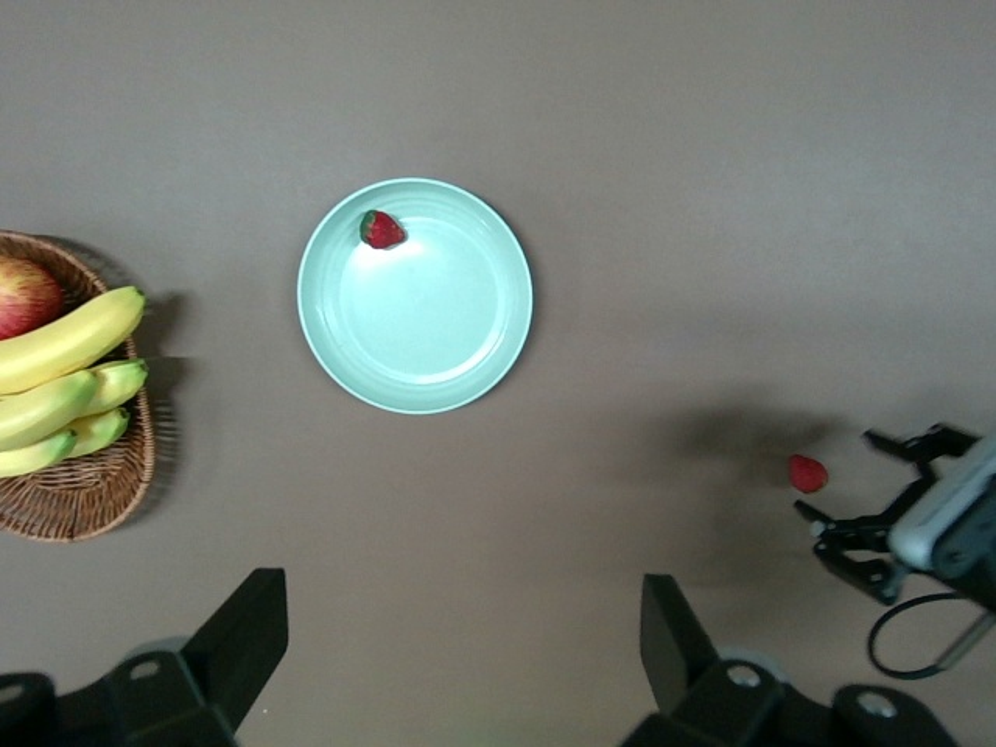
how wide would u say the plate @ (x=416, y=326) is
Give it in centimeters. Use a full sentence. The plate @ (x=416, y=326) is roughly 19.7 cm across.
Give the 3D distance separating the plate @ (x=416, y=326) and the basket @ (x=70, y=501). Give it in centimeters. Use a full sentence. The plate @ (x=416, y=326) and the basket @ (x=70, y=501) sit about 37.0 cm from each other.
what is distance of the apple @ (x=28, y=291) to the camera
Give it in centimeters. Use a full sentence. The apple @ (x=28, y=291) lies at roughly 47.4 cm from the camera.
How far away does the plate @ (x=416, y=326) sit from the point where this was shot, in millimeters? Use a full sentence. Seen from the camera, the plate @ (x=416, y=326) lies at a depth of 529 mm.
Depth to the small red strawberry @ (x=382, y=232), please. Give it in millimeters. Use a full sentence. The depth of the small red strawberry @ (x=382, y=232) is 492 mm.
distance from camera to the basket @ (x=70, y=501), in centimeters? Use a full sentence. From the lens, the basket @ (x=70, y=501) is about 56.3 cm away.
